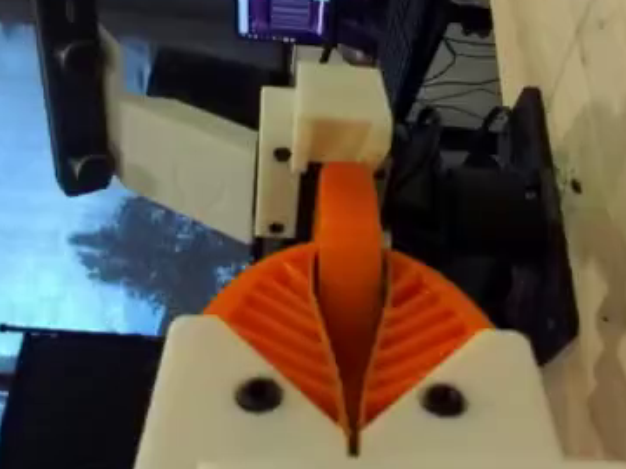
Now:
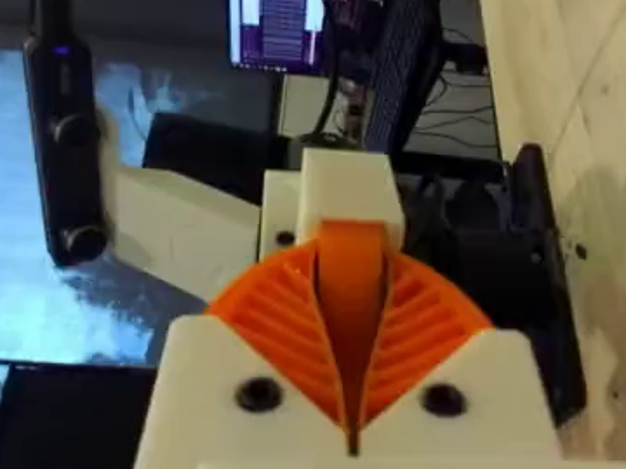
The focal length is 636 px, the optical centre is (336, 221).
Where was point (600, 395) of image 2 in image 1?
[591, 320]
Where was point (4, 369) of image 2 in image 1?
[19, 336]
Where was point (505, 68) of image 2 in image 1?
[508, 17]
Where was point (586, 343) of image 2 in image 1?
[580, 273]
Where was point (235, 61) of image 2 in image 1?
[243, 32]
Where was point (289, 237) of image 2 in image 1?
[285, 152]
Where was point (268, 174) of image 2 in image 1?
[264, 91]
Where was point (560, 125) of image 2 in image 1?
[559, 67]
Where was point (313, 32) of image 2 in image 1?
[321, 1]
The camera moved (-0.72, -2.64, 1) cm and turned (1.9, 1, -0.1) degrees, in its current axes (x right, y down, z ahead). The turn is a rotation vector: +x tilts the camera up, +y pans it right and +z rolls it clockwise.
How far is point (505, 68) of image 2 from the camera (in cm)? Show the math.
Same point in image 1: (508, 17)
Lens distortion: small
With the camera's turn undone = (508, 17) rotated by (-1.9, -1, 0.1) degrees = (495, 41)
Shift in y = 41 - 68 = -27 px
Pixels from centre = 41 - 221 = -180 px
Depth = (focal length × move down - pixels from centre × move ahead) / shift = (636 × (-2.64) - (-180) × 1) / (-27) = (-1679.04 - (-180)) / (-27) = -1499.04 / (-27) = 55.5 cm
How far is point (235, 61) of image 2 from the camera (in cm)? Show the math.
Same point in image 1: (243, 32)
Lens distortion: small
With the camera's turn undone = (243, 32) rotated by (-1.9, -1, 0.1) degrees = (233, 54)
Shift in y = 54 - 61 = -7 px, too small to triangulate
Depth ≈ 203.6 cm
